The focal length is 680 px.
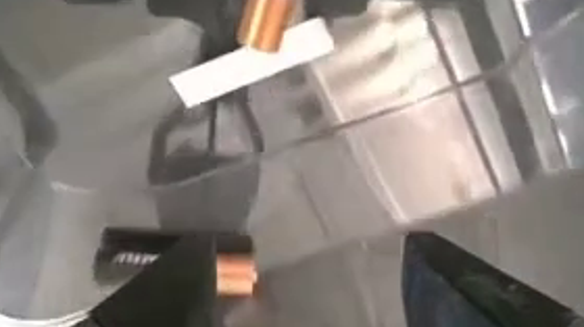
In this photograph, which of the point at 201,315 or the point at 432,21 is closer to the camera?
the point at 201,315

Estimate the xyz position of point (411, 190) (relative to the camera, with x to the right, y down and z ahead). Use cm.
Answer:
(3.2, 0.7, 18.8)

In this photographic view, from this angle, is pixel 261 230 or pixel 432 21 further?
pixel 261 230

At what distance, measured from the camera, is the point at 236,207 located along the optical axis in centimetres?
18.8

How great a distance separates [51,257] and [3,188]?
0.026 m

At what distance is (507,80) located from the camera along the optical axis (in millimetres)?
173

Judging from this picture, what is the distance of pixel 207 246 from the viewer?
0.100 m

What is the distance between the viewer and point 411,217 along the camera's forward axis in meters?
0.192

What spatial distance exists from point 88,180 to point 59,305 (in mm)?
47

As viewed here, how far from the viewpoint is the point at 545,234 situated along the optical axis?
0.198 meters

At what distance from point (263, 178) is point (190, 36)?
0.146ft

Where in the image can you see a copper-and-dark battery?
(232, 273)

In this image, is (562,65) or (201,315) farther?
(562,65)

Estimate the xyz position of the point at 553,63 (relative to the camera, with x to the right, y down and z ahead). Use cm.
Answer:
(6.4, -2.5, 17.1)

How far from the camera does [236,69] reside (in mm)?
167

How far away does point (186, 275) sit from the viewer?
87 millimetres

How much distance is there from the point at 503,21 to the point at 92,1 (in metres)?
0.097

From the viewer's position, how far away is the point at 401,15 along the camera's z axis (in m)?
0.162
